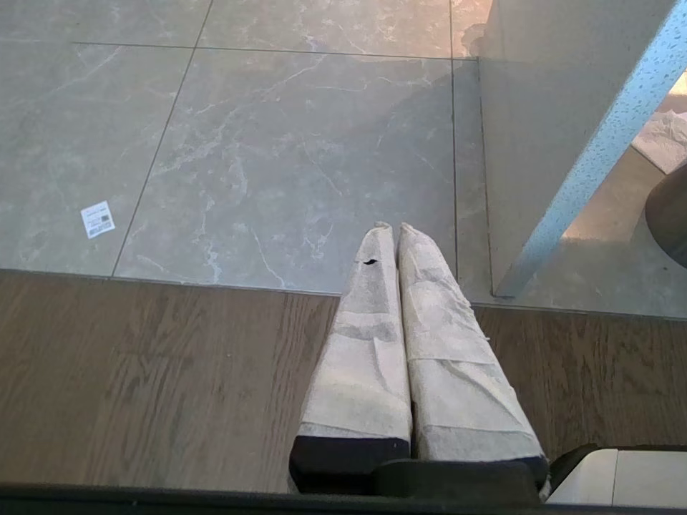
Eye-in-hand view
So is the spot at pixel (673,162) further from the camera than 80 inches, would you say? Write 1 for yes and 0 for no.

0

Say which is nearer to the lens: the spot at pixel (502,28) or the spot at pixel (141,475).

Comparing how far the spot at pixel (502,28) and the spot at pixel (141,475) are from the camera, the nearer is the spot at pixel (141,475).

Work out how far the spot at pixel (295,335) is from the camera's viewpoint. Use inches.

In this image, the depth of the spot at pixel (295,335) is roughly 30.6 inches.

